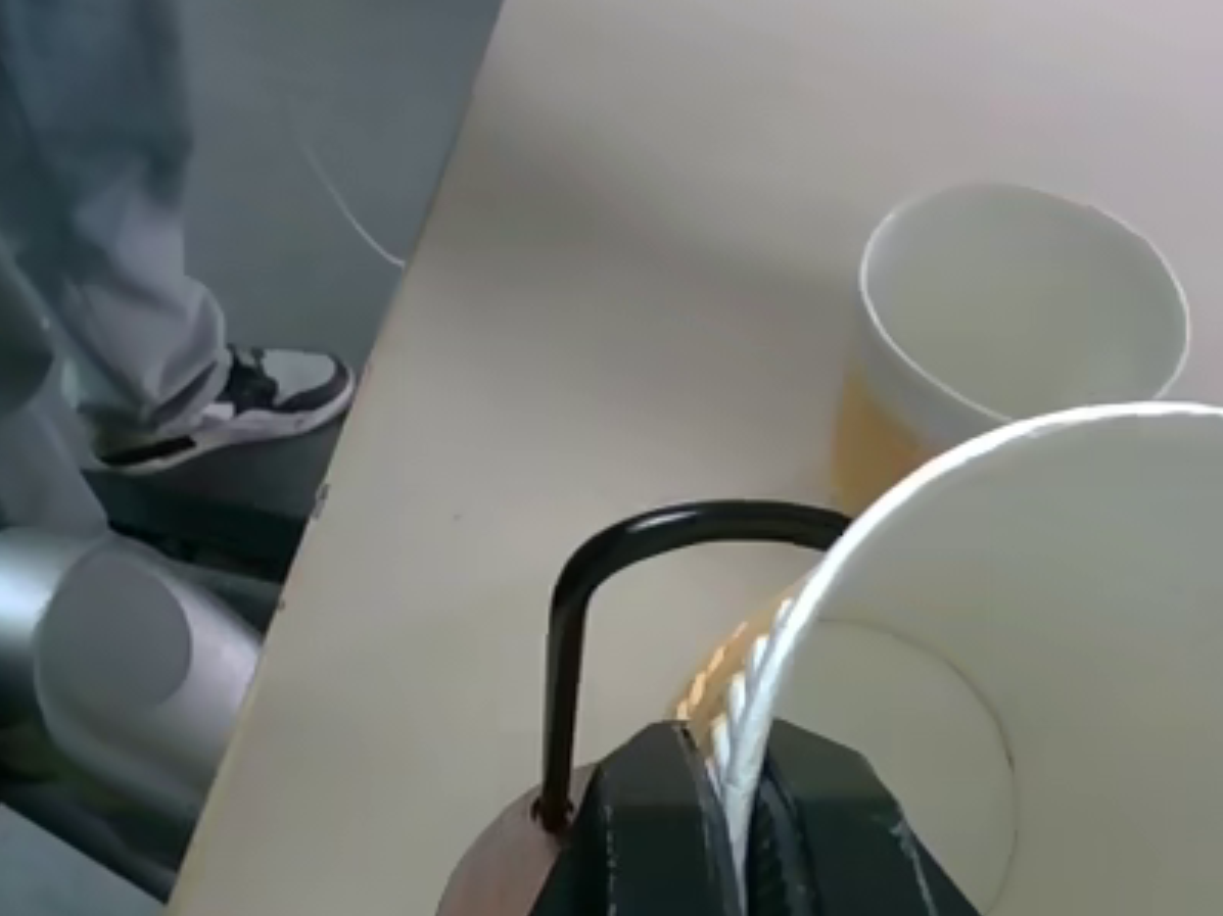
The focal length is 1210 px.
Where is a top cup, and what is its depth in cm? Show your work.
Position in the image: (1009, 304)
Opposite edges: (851, 369), (1158, 252)
Size in pixels = √((1158 - 851)² + (369 - 252)²) = 329 px
Real size ≈ 7.6 cm
Depth = focal length · real size / size in pixels = 1210 · 7.6 / 329 = 28.0 cm
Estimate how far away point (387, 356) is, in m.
0.346
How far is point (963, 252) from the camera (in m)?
0.283
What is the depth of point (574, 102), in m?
0.401
